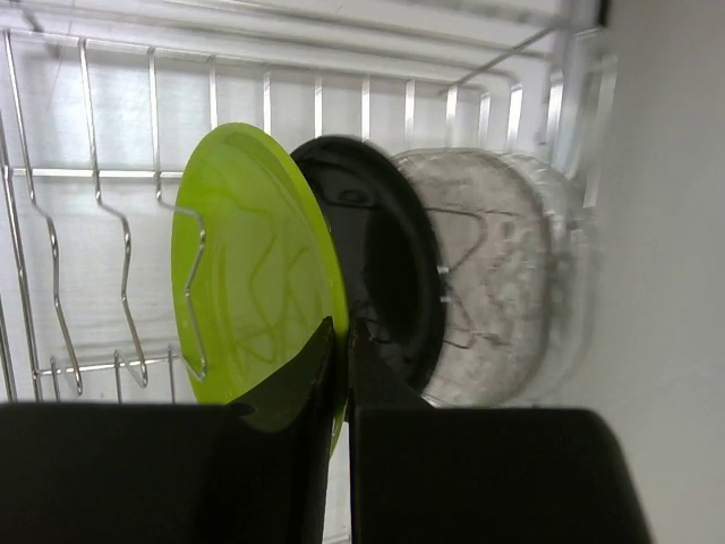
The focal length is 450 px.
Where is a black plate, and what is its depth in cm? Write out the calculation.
Pixel: (386, 244)
Edges: (342, 137), (430, 375)
Size in the image = √((430 − 342)² + (375 − 137)²) = 254 px
Real size ≈ 11.7 cm
Depth = focal length × real size / size in the image = 450 × 11.7 / 254 = 20.7 cm
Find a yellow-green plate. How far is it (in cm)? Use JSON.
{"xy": [267, 280], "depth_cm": 19.4}
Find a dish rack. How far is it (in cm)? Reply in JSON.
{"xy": [111, 91], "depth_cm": 24.2}
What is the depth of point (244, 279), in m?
0.207
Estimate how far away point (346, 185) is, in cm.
21.3
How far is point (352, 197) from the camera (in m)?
0.212
